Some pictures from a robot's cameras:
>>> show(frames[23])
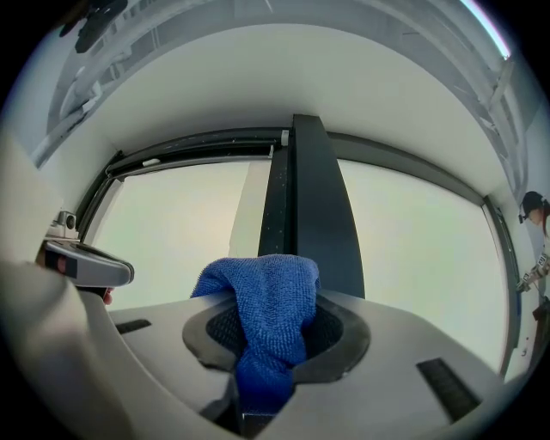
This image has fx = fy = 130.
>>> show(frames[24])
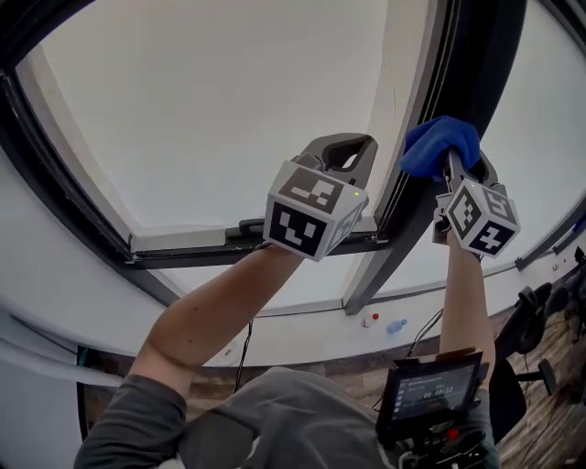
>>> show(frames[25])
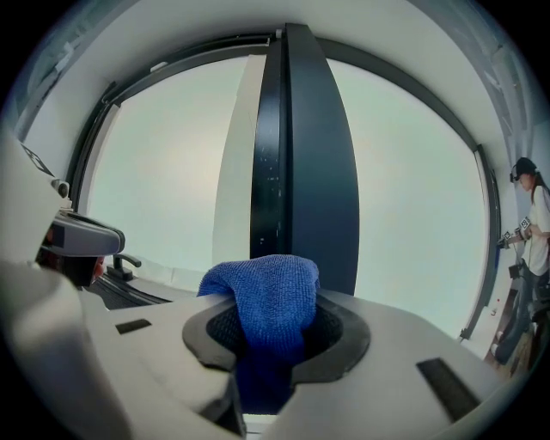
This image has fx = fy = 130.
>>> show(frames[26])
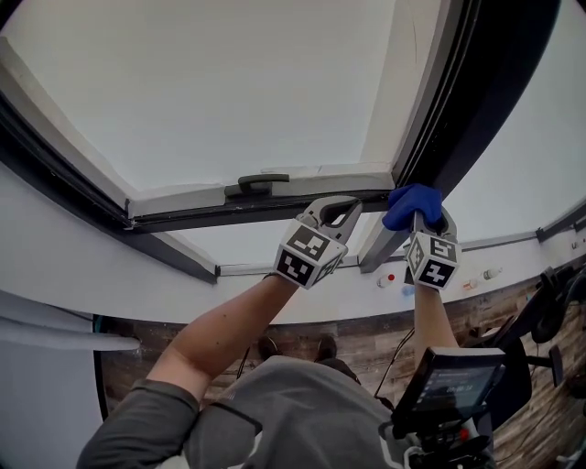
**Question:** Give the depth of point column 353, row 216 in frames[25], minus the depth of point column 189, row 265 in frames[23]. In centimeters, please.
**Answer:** -11.0 centimetres

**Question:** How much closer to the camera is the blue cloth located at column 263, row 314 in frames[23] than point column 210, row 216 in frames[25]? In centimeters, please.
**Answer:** 17.7 centimetres

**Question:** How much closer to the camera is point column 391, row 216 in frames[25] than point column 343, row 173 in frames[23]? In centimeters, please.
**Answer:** 10.8 centimetres

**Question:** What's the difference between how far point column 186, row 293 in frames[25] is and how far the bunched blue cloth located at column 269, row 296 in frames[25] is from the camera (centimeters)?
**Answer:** approximately 15.0 centimetres

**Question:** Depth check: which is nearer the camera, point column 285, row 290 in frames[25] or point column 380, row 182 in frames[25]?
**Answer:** point column 285, row 290 in frames[25]

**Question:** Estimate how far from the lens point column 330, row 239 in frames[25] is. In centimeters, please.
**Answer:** approximately 13.0 centimetres

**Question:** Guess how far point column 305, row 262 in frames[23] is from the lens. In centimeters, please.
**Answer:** approximately 9.0 centimetres

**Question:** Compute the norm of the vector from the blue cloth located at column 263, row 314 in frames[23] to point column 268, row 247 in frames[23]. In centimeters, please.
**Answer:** approximately 11.5 centimetres

